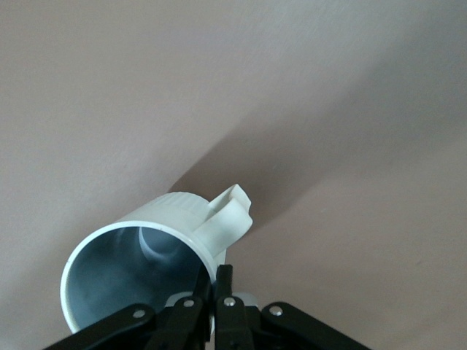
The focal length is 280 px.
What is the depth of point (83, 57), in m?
0.24
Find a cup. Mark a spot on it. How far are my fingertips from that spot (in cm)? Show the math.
Where the fingertips would meet: at (216, 278), depth ≈ 16.4 cm
Cup: at (144, 258), depth ≈ 21.9 cm
Ahead = object depth − fingertip depth = 21.9 − 16.4 = 5.5 cm
Right of the fingertips ≈ -5.9 cm
Down from the fingertips ≈ 0.4 cm
Total distance = √(ahead² + right² + down²) = √(5.5² + (-5.9)² + 0.4²) = 8.1 cm
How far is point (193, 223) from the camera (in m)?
0.16
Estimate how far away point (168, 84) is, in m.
0.24
